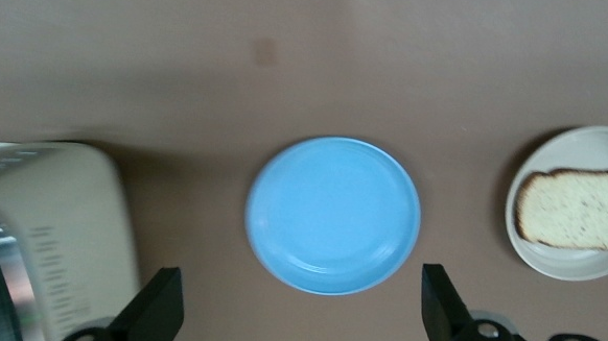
From the wrist camera's view, on which side of the gripper, left or right, could another object sit while sharing the slice at [567, 209]'s side?
Right.
To slip past the slice at [567, 209] without contact, should the gripper travel along the left or right part of the frame?
Left.
